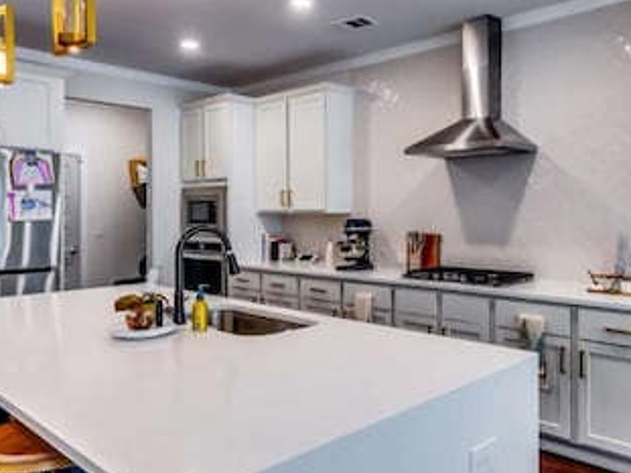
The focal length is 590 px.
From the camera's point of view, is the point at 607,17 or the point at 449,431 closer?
the point at 449,431

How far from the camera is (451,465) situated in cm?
146

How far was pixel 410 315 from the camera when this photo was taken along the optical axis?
150 inches

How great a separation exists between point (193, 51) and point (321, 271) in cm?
203

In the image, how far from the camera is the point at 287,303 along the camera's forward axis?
15.5 ft

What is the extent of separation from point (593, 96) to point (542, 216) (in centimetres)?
80

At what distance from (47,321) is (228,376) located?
4.05 feet

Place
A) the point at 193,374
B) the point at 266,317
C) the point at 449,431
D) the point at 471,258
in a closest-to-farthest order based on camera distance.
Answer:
the point at 449,431, the point at 193,374, the point at 266,317, the point at 471,258

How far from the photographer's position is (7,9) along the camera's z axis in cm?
242

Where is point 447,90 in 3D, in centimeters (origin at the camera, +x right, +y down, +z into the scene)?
(98, -108, 426)

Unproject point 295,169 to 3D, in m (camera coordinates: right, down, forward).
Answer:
(-0.15, -0.57, 5.04)

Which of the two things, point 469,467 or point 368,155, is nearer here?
point 469,467

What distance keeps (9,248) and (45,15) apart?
61.2 inches

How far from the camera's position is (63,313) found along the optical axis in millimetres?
2767

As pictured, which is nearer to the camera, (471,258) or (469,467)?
(469,467)

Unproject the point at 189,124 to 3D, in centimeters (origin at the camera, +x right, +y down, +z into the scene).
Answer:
(-116, -106, 565)

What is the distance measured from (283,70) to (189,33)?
1.30 m

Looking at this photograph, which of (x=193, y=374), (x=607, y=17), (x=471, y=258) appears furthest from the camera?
(x=471, y=258)

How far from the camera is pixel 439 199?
4.35m

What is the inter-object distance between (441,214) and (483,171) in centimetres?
48

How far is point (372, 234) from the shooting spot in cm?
486

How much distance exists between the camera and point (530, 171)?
149 inches

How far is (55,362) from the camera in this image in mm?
1891
